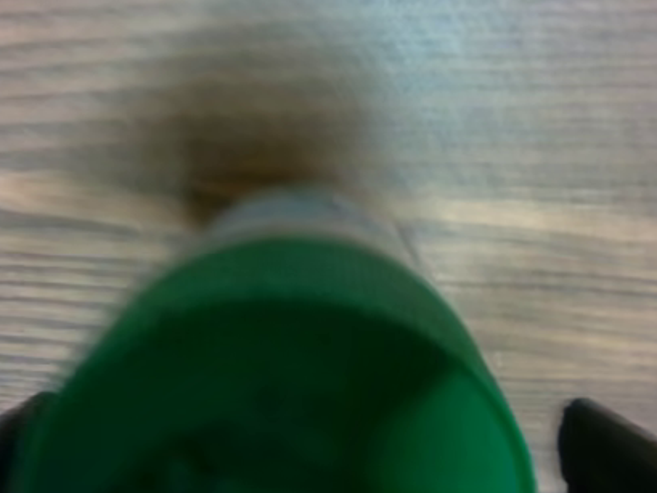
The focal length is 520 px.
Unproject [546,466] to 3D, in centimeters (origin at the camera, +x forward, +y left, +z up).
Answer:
(16.1, -6.7, -6.8)

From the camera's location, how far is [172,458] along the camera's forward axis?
0.211ft

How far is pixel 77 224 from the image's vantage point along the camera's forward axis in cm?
14.1

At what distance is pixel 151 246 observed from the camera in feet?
0.47

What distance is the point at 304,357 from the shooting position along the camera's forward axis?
6.3cm

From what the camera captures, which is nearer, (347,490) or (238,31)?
(347,490)

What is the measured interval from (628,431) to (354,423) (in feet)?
0.14

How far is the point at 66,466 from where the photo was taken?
64 millimetres

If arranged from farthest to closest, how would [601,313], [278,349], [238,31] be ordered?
[601,313] > [238,31] > [278,349]

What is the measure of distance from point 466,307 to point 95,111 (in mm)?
113

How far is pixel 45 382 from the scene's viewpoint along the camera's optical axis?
0.496ft

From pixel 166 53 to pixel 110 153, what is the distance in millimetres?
30

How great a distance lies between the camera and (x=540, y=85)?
0.440ft

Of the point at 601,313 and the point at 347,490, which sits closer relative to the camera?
the point at 347,490

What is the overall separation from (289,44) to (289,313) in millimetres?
91

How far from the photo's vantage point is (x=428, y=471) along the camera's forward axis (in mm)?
66

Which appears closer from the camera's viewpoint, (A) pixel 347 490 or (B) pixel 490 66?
(A) pixel 347 490

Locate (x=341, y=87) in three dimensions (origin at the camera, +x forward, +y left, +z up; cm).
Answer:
(13.3, -0.3, 4.1)

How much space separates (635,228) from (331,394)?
0.390 ft

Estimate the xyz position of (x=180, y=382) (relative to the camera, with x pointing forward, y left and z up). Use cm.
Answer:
(6.3, 1.8, -1.6)

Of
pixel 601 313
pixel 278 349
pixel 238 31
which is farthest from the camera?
pixel 601 313

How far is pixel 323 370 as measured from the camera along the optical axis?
63 millimetres

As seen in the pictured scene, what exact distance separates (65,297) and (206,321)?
0.10 metres
